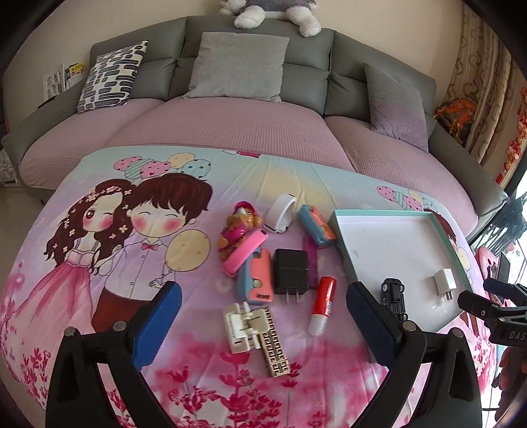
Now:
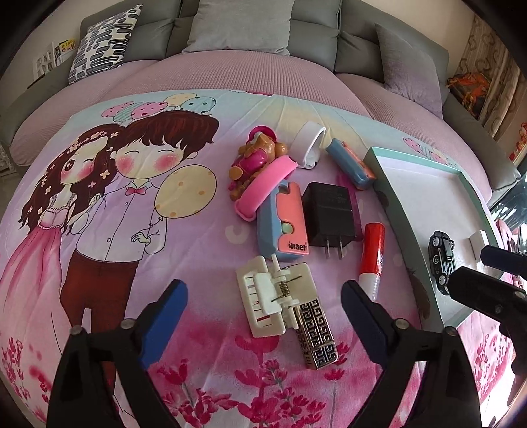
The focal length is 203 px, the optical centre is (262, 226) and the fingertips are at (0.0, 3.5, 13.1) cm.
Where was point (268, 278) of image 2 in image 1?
[238, 317]
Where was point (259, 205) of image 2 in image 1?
[238, 267]
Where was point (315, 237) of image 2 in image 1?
[277, 289]
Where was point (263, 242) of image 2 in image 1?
[239, 293]
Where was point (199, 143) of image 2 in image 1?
[197, 209]
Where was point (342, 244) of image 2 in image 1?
[298, 294]
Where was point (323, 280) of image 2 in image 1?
[283, 318]
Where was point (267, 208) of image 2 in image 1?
[243, 269]
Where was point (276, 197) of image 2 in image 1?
[251, 261]
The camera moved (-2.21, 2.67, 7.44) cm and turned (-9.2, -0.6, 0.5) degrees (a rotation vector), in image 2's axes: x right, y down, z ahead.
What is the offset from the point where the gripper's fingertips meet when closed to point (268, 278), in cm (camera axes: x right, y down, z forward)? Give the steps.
Same point in image 1: (238, 317)
Lens distortion: small
With the camera's turn undone = (238, 317) rotated by (9.2, 0.6, -0.5) degrees = (242, 280)
Disparity in x = 242 - 268 = -26 px
Pixels from centre = 242 - 262 = -20 px
Depth = (focal length * move right - pixels from centre * move ahead) / disparity = (203 * (-2.21) - (-20) * 7.44) / (-26) = (-448.63 - (-148.8)) / (-26) = -299.83 / (-26) = 11.5 cm
Right of the camera = (x - centre x) * depth / focal length = (268 - 262) * 11.5 / 203 = 0.3 cm
Down from the camera = (y - centre y) * depth / focal length = (278 - 226) * 11.5 / 203 = 2.9 cm
Offset = (right, down, depth) - fingertips = (0.3, 2.9, 11.5) - (0.0, 3.5, 13.1) = (0.3, -0.6, -1.6) cm
If I closed now, would that point be between the fingertips? yes
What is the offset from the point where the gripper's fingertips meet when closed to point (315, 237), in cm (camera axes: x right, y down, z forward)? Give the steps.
Same point in image 1: (277, 289)
Lens distortion: small
With the camera's turn undone = (277, 289) rotated by (9.2, 0.6, -0.5) degrees = (279, 255)
Disparity in x = 279 - 315 = -36 px
Pixels from centre = 279 - 262 = 17 px
Depth = (focal length * move right - pixels from centre * move ahead) / disparity = (203 * (-2.21) - 17 * 7.44) / (-36) = (-448.63 - 126.48) / (-36) = -575.11 / (-36) = 16.0 cm
Right of the camera = (x - centre x) * depth / focal length = (315 - 262) * 16.0 / 203 = 4.2 cm
Down from the camera = (y - centre y) * depth / focal length = (237 - 226) * 16.0 / 203 = 0.9 cm
Offset = (right, down, depth) - fingertips = (4.2, 0.9, 16.0) - (0.0, 3.5, 13.1) = (4.2, -2.6, 2.9) cm
If I closed now, would that point be between the fingertips? no
